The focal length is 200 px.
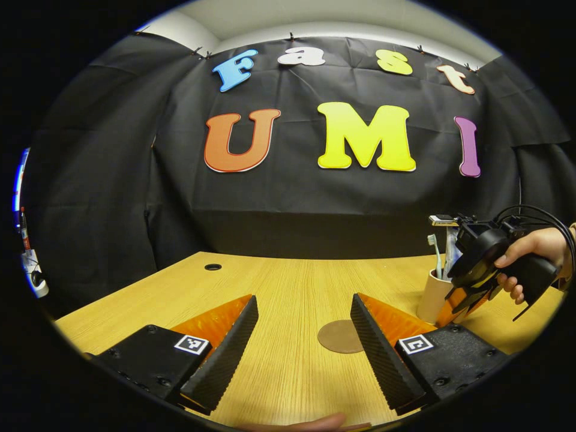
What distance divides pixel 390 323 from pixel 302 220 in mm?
531

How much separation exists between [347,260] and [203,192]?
1.886 ft

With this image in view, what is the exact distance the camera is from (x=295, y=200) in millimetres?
613

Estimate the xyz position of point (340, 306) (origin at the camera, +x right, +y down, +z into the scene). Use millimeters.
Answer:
(97, 198, 319)

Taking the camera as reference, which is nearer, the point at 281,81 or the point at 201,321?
the point at 201,321

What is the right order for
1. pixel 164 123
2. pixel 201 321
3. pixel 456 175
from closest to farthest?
1. pixel 201 321
2. pixel 456 175
3. pixel 164 123

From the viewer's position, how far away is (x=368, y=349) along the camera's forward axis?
0.266 feet

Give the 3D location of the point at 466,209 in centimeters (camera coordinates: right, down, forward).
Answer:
(70.9, -3.6, 52.0)

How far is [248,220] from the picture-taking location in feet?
2.089

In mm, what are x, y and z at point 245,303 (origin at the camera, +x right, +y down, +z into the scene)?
(-34, 74, 129)

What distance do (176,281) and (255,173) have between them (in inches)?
17.57

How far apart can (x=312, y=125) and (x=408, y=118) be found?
1.227ft

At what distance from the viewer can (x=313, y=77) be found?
22.86 inches

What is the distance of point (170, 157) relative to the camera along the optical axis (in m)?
0.607

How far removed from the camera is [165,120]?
587 millimetres

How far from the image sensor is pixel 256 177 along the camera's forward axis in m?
0.625

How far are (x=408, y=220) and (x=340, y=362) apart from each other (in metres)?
0.564

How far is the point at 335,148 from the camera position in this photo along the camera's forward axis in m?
0.586

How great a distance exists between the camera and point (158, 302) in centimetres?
28.7

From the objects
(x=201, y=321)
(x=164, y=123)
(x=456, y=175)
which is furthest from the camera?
(x=164, y=123)

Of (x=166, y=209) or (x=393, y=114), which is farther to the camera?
(x=166, y=209)

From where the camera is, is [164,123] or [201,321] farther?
[164,123]

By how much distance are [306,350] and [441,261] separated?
590 mm
